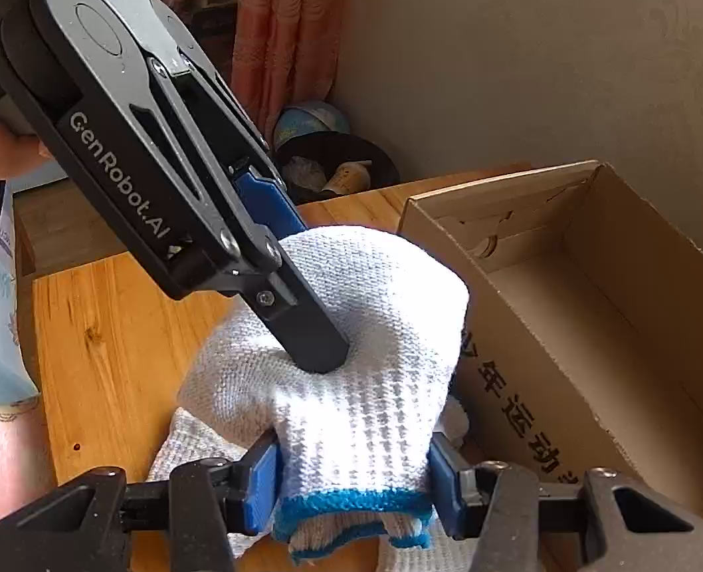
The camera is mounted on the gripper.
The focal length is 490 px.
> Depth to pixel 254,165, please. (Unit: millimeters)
Approx. 192 millimeters.
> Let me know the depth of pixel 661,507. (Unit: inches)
Approx. 2.6 inches.
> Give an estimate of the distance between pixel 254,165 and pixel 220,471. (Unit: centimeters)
Approx. 12.9 centimeters.
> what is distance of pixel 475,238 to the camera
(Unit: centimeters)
Approx. 39.0 centimeters.
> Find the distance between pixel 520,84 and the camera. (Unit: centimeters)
Approx. 72.3 centimeters.
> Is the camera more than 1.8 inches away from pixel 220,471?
Yes.
